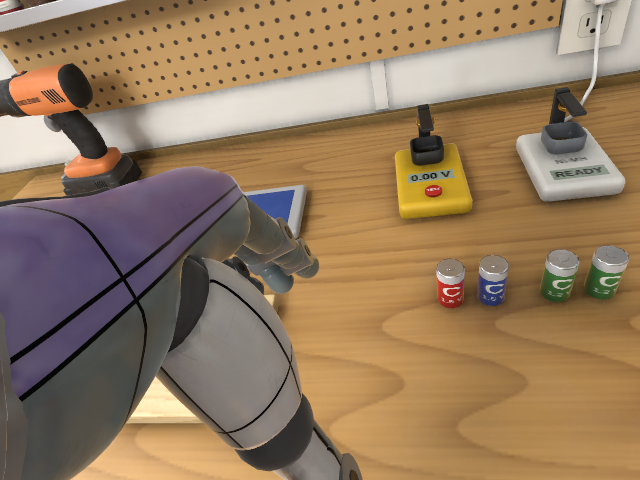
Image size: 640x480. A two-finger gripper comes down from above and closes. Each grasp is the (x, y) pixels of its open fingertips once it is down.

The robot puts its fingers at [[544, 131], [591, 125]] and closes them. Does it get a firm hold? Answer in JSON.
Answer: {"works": true}

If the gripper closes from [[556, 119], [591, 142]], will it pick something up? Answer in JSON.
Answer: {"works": false, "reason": "finger_hits_object"}

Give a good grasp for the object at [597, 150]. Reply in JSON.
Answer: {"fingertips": [[540, 131], [593, 123]]}

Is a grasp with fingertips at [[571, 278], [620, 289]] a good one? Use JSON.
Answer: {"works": false, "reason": "blocked"}

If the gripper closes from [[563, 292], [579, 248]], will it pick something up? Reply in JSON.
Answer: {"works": false, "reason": "slips"}

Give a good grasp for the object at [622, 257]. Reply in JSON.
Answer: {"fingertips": [[574, 268], [634, 286]]}

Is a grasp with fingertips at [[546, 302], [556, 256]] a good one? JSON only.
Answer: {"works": true}

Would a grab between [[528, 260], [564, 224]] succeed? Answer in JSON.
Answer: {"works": false, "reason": "misses"}

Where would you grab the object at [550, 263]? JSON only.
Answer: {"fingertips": [[532, 254], [574, 310]]}

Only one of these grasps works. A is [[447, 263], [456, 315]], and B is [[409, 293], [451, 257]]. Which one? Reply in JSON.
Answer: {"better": "A", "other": "slips"}

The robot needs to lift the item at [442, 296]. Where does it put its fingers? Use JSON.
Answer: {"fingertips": [[435, 264], [460, 315]]}

